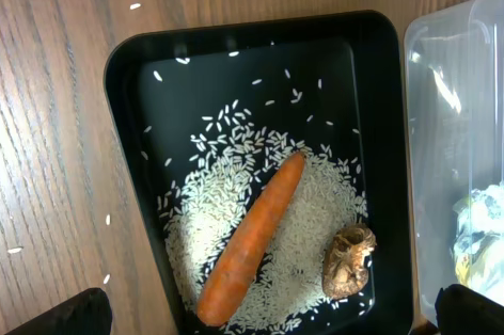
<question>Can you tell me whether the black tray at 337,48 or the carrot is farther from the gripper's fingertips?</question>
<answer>The black tray.</answer>
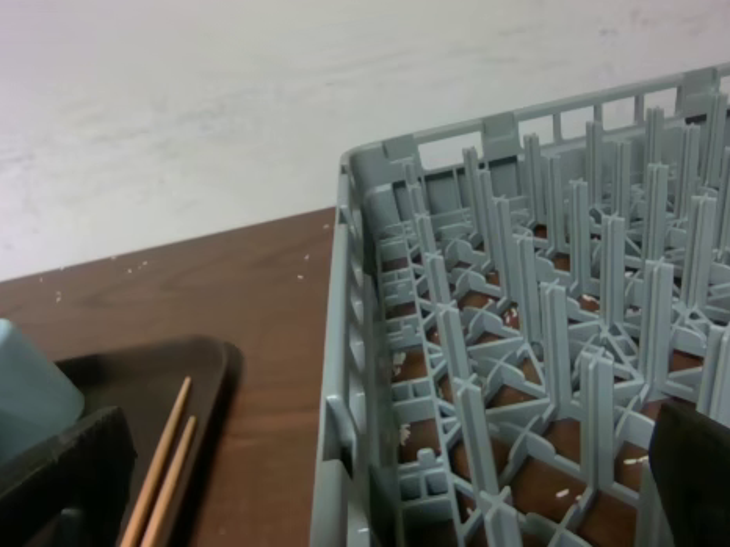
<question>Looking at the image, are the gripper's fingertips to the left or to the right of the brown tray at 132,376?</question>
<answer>Right.</answer>
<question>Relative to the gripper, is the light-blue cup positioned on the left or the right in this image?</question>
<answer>Left.</answer>
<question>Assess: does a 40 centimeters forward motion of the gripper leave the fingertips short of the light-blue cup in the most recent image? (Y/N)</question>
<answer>N.</answer>
